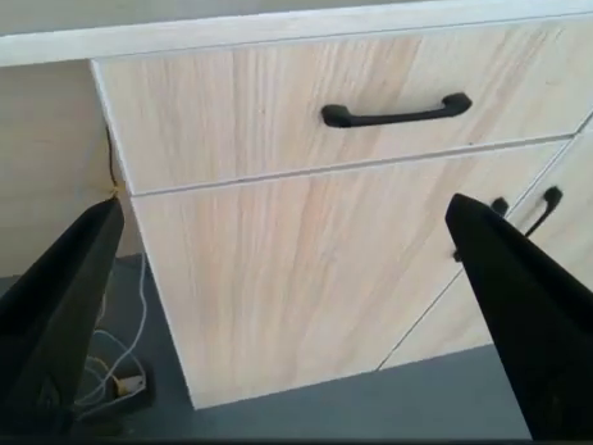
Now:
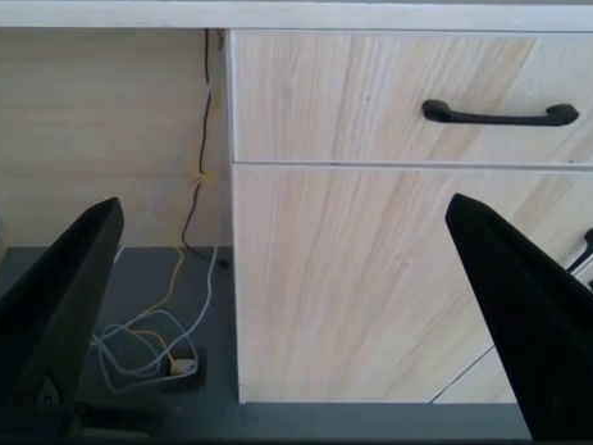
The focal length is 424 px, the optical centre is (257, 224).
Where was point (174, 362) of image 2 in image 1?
[120, 382]
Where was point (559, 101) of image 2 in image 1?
[452, 91]
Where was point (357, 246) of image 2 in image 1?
[282, 251]
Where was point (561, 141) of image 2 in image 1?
[459, 128]
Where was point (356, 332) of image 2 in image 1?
[296, 327]
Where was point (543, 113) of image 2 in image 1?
[440, 105]
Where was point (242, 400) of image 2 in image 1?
[197, 407]
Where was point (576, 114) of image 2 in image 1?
[470, 102]
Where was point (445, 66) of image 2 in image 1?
[336, 71]
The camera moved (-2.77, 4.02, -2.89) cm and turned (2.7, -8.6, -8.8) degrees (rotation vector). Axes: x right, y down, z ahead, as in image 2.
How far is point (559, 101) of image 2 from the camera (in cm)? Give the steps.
In image 1: (452, 91)
Lens distortion: small
With the camera's turn undone = (452, 91) rotated by (-2.7, 8.6, 8.8) degrees = (551, 140)
Disparity in y = 140 − 101 = 39 px
Pixels from centre = 140 − 224 = -84 px
Depth = (focal length × move down − pixels from centre × move ahead) / disparity = (424 × 4.02 − (-84) × (-2.89)) / 39 = (1704.48 − 242.76) / 39 = 1461.72 / 39 = 37.5 cm
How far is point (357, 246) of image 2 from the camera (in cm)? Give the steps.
In image 1: (282, 251)
Lens distortion: small
With the camera's turn undone = (282, 251) rotated by (-2.7, 8.6, 8.8) degrees = (341, 280)
Disparity in y = 280 − 246 = 34 px
Pixels from centre = 280 − 224 = 56 px
Depth = (focal length × move down − pixels from centre × move ahead) / disparity = (424 × 4.02 − 56 × (-2.89)) / 34 = (1704.48 − (-161.84)) / 34 = 1866.32 / 34 = 54.9 cm
